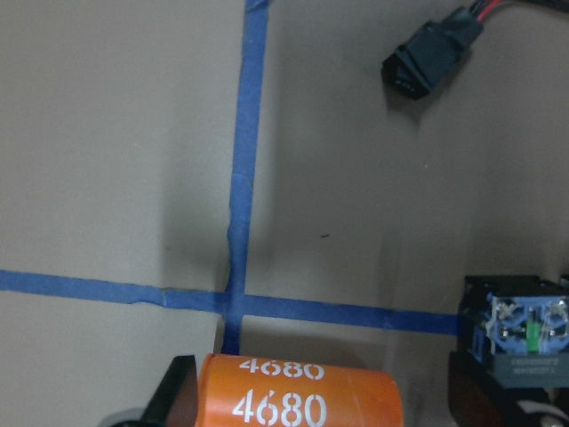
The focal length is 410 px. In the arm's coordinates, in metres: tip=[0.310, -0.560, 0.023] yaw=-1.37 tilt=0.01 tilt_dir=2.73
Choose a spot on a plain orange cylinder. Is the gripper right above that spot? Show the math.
Plain orange cylinder: pixel (253, 391)
Spot straight below the gripper: (314, 330)
Gap right in the picture ≈ -0.025 m
Gap up in the picture ≈ -0.007 m
Picture right, in the arm's axes = (cos(yaw), sin(yaw)) = (cos(-1.37), sin(-1.37)) = (0.199, -0.980)
Picture up, in the arm's axes = (-sin(yaw), cos(yaw)) = (0.980, 0.199)
Move = gap right · picture right + gap up · picture up = -0.025 · (0.199, -0.980) + (-0.007) · (0.980, 0.199) = (-0.012, 0.023) m
Target = tip + move = (0.310, -0.560) + (-0.012, 0.023) = (0.298, -0.537) m
Distance to move = √((-0.012)² + 0.023²) = 0.026 m
Lined up (within 0.02 m)? 0.026 ≥ 0.02, so no
